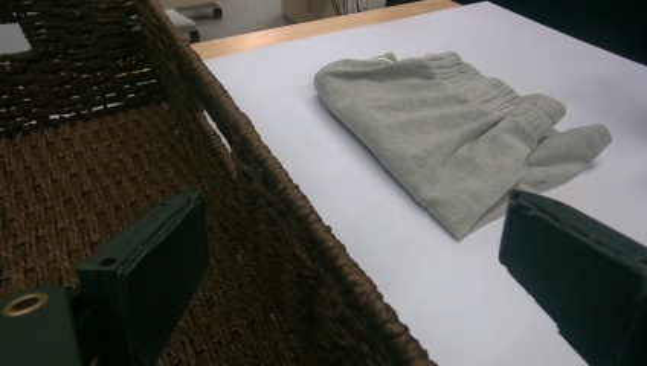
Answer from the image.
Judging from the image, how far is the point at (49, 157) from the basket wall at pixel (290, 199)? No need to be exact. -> 11 inches.
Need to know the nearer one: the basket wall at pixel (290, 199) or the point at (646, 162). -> The basket wall at pixel (290, 199).
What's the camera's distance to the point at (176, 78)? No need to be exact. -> 9 inches.
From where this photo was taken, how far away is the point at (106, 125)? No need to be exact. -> 12 inches.
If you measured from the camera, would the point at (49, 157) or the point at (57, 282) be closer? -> The point at (57, 282).
